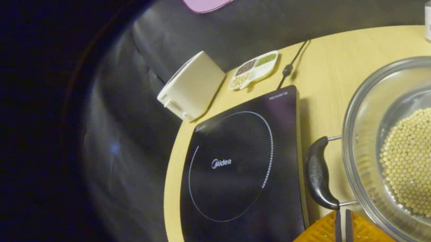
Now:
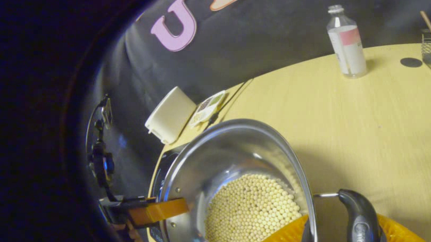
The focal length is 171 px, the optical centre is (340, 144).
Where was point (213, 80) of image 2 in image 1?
[258, 41]
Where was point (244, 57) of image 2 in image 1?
[307, 17]
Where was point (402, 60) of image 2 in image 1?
out of view
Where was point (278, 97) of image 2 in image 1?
[373, 52]
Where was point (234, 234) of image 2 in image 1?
out of view
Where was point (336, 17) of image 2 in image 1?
out of view
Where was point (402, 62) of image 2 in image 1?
out of view
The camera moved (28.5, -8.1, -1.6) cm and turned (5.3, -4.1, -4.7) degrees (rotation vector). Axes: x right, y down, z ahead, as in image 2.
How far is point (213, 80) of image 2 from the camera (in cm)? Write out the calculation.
Same point in image 1: (258, 41)
Lens distortion: too large to triangulate
Depth by eye ≈ 48.6 cm
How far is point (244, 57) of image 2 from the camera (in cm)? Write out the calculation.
Same point in image 1: (307, 17)
Lens distortion: too large to triangulate
Depth by eye ≈ 43.7 cm
